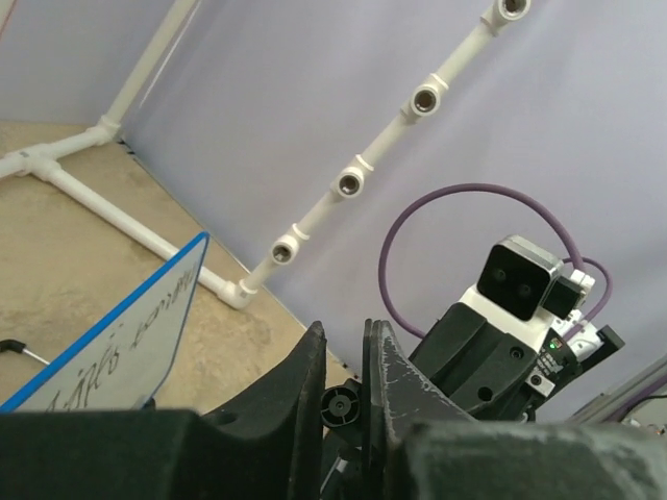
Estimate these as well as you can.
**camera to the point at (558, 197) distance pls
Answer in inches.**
27.0 in.

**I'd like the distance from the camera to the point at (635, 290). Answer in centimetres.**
67.1 cm.

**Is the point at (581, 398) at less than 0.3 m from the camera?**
Nope.

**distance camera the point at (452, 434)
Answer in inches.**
1.3 in.

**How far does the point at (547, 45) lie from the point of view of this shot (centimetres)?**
64.3 cm.

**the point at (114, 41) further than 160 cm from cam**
Nope.

